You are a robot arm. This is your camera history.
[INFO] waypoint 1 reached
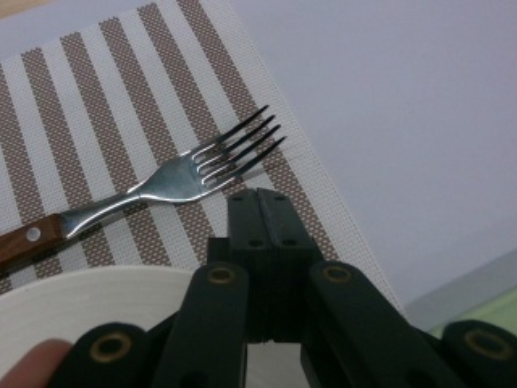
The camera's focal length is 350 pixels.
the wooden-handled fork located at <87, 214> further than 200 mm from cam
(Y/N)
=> N
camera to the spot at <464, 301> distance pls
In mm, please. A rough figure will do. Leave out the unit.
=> 165
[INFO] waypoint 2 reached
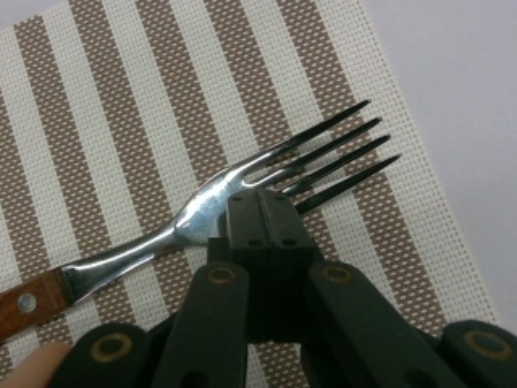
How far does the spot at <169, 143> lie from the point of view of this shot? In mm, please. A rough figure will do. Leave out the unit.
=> 122
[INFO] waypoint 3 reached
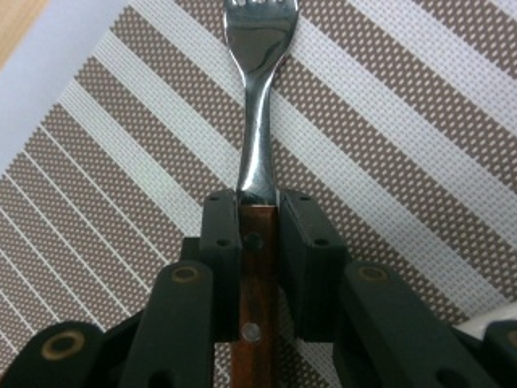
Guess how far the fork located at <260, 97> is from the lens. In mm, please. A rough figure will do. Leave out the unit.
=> 102
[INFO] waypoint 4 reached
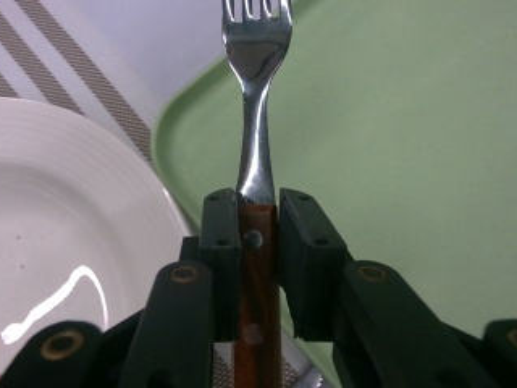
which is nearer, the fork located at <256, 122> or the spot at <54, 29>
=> fork located at <256, 122>
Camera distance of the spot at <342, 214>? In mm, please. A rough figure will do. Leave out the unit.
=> 189
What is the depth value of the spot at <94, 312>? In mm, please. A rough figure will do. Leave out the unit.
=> 168
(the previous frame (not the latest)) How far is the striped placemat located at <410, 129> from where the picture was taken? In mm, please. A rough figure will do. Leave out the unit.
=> 111
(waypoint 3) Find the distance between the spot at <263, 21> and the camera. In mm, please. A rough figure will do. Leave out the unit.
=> 99
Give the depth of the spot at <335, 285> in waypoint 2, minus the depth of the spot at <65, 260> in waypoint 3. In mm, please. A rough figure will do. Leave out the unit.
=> -65
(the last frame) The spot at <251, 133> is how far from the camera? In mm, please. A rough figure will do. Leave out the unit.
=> 101
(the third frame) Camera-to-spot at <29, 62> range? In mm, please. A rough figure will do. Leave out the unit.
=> 137
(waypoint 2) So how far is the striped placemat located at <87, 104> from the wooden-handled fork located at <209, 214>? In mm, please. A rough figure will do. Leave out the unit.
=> 63
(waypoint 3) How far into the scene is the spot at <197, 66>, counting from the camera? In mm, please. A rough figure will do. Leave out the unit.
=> 123
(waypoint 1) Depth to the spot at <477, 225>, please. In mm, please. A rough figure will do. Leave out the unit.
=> 180
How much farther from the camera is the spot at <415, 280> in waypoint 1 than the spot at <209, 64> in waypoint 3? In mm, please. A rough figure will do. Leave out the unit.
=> 46
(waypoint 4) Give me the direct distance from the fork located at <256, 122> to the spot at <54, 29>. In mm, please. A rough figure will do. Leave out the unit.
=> 187
